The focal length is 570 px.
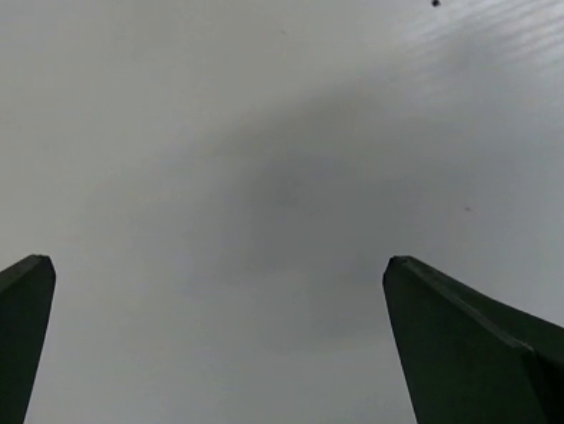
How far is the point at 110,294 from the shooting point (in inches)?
14.31

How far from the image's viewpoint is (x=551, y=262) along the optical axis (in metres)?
0.278

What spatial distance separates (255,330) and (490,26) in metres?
0.204

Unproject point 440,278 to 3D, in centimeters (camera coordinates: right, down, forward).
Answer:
(3.4, 1.4, 12.7)

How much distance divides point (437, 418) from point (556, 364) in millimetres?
44

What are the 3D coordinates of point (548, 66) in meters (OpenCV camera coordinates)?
(0.118, -0.065, 0.257)

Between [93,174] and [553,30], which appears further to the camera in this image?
[93,174]

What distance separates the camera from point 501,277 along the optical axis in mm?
287

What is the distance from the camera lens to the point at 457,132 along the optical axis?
27.6cm

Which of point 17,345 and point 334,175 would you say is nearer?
point 17,345

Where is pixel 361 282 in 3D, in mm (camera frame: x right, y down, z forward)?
(42, 38, 310)

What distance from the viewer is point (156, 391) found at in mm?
372

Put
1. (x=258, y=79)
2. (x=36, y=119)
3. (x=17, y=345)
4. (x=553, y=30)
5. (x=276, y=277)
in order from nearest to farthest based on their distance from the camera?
(x=17, y=345) < (x=553, y=30) < (x=258, y=79) < (x=276, y=277) < (x=36, y=119)

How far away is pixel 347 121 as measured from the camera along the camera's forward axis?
290mm

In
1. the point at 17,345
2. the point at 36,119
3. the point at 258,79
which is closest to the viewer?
the point at 17,345

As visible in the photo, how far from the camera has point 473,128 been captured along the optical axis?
0.896ft

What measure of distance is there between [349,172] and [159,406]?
205 mm

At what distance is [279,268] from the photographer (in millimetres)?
322

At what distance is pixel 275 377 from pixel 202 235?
0.095 m

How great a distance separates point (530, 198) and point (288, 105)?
125 millimetres

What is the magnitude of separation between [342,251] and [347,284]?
0.019 metres

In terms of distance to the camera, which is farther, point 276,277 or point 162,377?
point 162,377

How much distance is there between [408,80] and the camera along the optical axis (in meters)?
0.276
